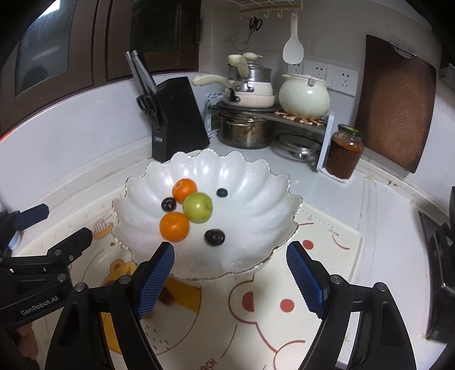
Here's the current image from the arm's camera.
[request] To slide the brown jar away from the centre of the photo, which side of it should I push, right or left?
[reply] Left.
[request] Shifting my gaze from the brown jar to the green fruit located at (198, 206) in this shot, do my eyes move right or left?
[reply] Left.
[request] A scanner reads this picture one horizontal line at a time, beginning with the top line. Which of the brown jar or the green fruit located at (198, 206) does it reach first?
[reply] The brown jar.
